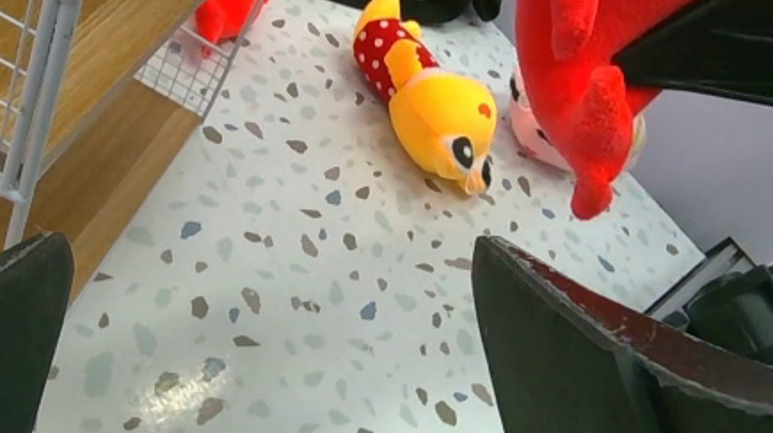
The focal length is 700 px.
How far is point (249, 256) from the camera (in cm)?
50.3
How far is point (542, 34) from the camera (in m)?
0.24
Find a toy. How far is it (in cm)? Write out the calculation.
Position in the image: (445, 112)
Edges: (394, 128), (452, 73)
Apparent span = sqrt((452 - 394)^2 + (128 - 73)^2) = 80 px
True span ≈ 7.1 cm
Depth = focal length * true span / apparent span = 700 * 7.1 / 80 = 62.1 cm
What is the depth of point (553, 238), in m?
0.67
